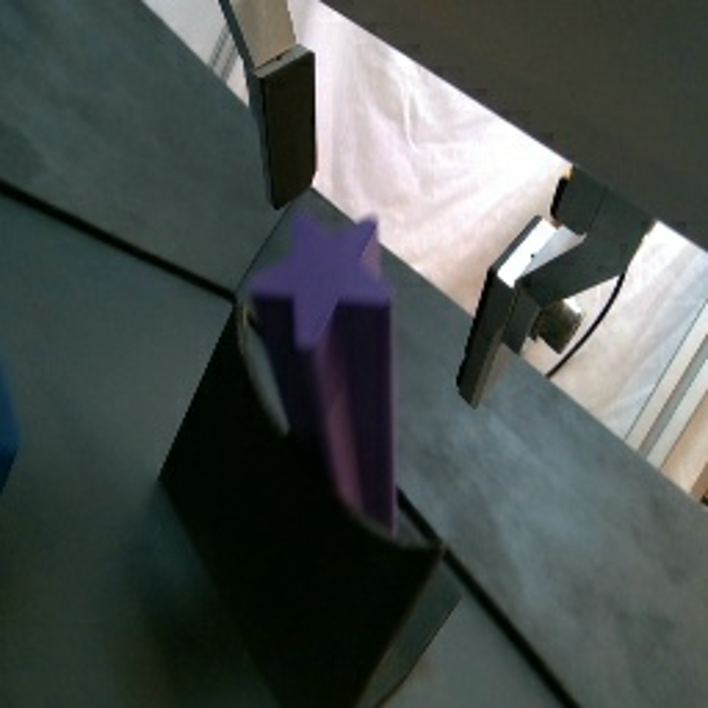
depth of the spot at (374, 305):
121 mm
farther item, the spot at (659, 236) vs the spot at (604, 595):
The spot at (659, 236)
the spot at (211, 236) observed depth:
499 mm
